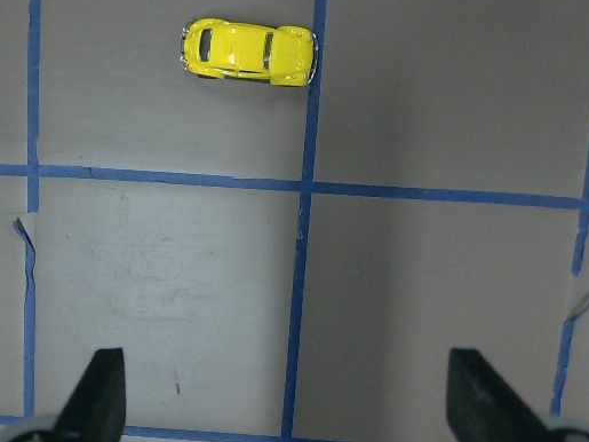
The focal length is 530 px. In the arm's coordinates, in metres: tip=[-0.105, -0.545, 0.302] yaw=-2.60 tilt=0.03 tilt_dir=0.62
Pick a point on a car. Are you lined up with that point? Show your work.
Car: at (221, 48)
Where the gripper would land: (266, 199)
Error right in the image ≈ -0.034 m
Error up in the image ≈ 0.126 m
Image right, in the arm's axes = (cos(yaw), sin(yaw)) = (cos(-2.60), sin(-2.60)) = (-0.857, -0.516)
Image up, in the arm's axes = (-sin(yaw), cos(yaw)) = (0.516, -0.857)
Move = error right × image right + error up × image up = -0.034 × (-0.857, -0.516) + 0.126 × (0.516, -0.857) = (0.094, -0.090) m
New position = tip + move = (-0.105, -0.545) + (0.094, -0.090) = (-0.011, -0.635) m
Distance to move = √(0.094² + (-0.090)²) = 0.130 m
Lined up (within 0.02 m)? 0.130 ≥ 0.02, so no
